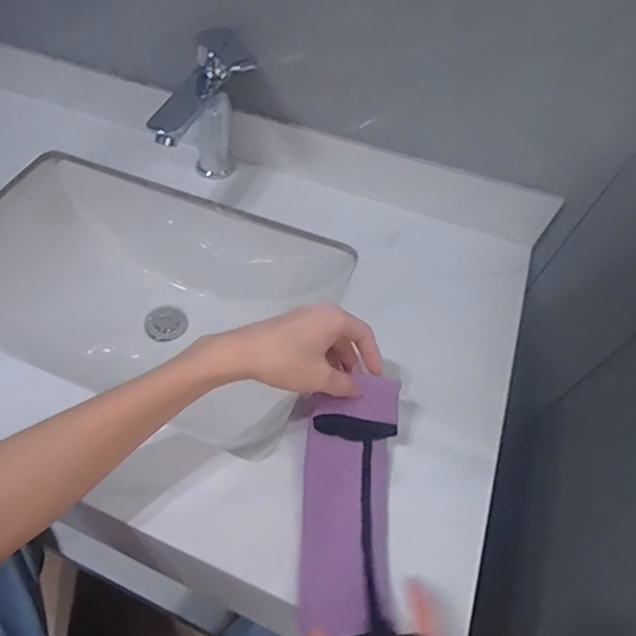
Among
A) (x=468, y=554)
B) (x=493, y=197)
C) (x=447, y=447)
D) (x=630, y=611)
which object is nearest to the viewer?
(x=468, y=554)

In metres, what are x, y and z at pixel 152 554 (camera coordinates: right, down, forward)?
(-0.177, 0.254, 0.486)

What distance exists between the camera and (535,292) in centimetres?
76.1

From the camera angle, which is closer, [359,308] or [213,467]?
[213,467]

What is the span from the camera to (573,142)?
2.294ft

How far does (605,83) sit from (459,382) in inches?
15.60

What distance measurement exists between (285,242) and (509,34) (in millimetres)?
340

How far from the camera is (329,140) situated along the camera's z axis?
0.660 metres

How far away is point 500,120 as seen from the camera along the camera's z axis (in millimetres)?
707

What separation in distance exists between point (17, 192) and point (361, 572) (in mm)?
599

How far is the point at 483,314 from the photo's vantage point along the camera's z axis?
575mm

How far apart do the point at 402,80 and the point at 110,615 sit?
1.159 metres

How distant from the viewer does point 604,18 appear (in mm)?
638

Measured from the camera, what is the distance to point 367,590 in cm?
36.2

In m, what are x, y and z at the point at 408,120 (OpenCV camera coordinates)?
(0.104, -0.246, 0.704)

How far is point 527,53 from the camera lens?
0.674m

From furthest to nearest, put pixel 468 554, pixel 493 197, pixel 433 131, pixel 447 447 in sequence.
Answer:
pixel 433 131 → pixel 493 197 → pixel 447 447 → pixel 468 554

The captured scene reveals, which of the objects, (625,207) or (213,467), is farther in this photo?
(625,207)

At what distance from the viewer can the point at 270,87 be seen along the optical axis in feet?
2.042

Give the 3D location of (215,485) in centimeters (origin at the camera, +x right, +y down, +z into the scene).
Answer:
(-8.9, 14.4, 40.4)

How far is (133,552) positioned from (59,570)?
73.2cm

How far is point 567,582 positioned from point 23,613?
2.160ft
